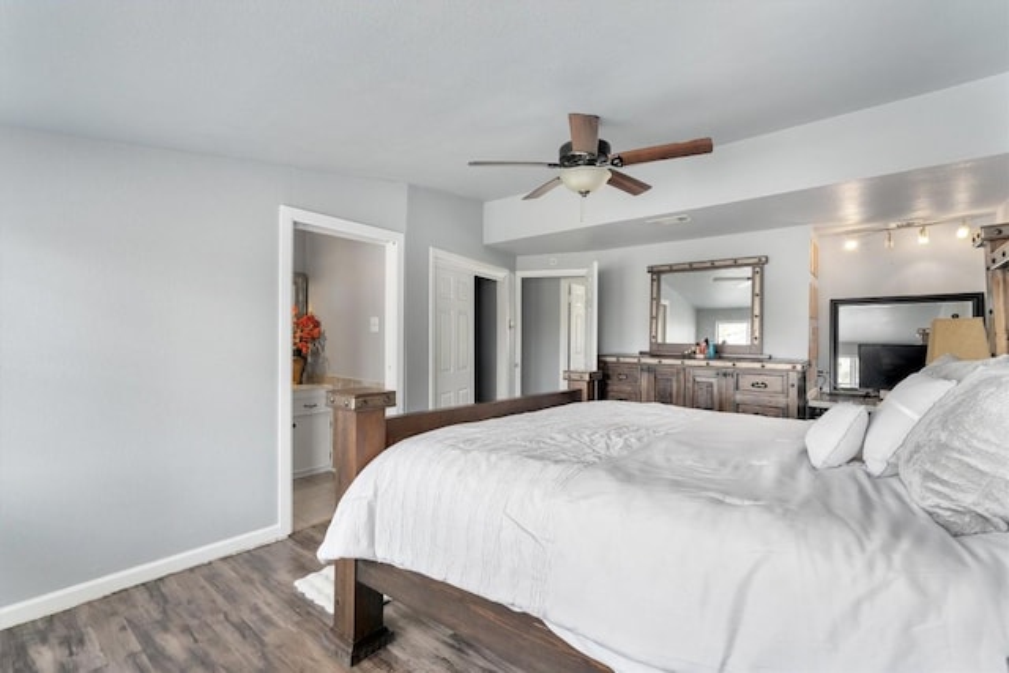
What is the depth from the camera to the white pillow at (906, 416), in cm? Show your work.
Edge pixels: (942, 378), (868, 472)
Actual size across the view ≈ 37.8 cm
Size in pixels = sqrt((942 - 868)^2 + (472 - 378)^2) = 120 px
Focal length ≈ 500 px
Depth = focal length * actual size / size in pixels = 500 * 37.8 / 120 = 157.5 cm
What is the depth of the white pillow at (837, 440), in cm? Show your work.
Edge pixels: (838, 403), (838, 467)
Actual size across the view ≈ 21.3 cm
Size in pixels = 467 - 403 = 64 px
Depth = focal length * actual size / size in pixels = 500 * 21.3 / 64 = 166.4 cm
